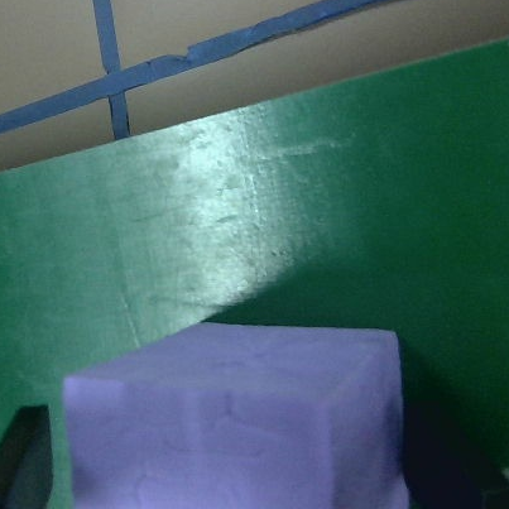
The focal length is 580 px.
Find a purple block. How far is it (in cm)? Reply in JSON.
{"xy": [220, 414], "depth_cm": 11.7}
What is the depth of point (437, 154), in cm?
14.2
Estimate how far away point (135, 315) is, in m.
0.193
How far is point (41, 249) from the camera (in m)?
0.214
